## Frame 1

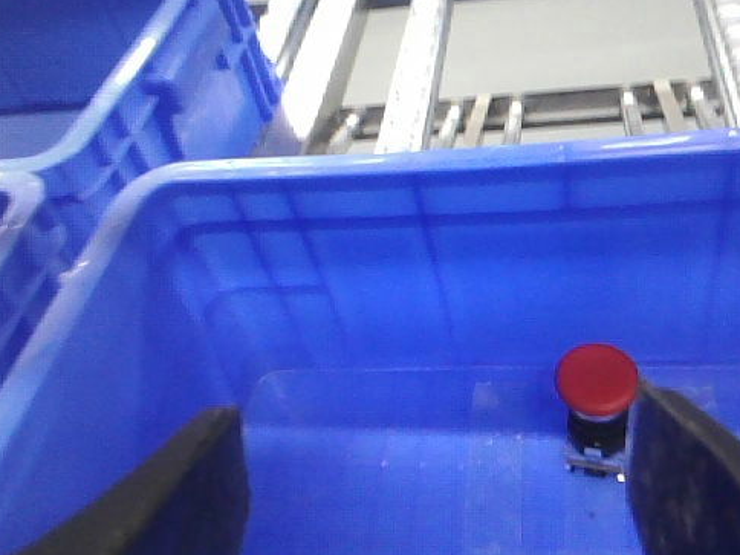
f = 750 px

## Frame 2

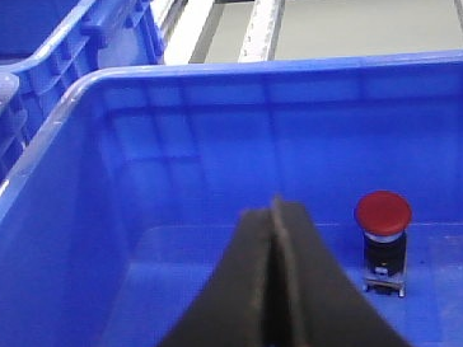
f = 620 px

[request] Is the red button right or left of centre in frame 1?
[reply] Right
